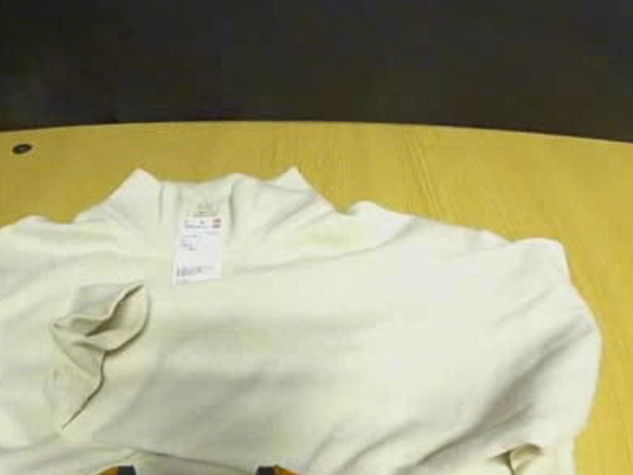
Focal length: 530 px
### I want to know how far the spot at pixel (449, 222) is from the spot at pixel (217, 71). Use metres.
0.293

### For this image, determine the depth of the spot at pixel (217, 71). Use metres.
0.520

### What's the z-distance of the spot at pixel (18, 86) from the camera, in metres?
0.504

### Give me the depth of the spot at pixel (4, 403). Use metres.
0.268

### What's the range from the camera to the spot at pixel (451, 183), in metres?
0.506

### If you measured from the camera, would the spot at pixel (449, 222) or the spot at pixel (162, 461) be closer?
spot at pixel (162, 461)

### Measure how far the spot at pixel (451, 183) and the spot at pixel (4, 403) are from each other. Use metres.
0.444

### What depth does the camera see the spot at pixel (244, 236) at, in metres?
0.419

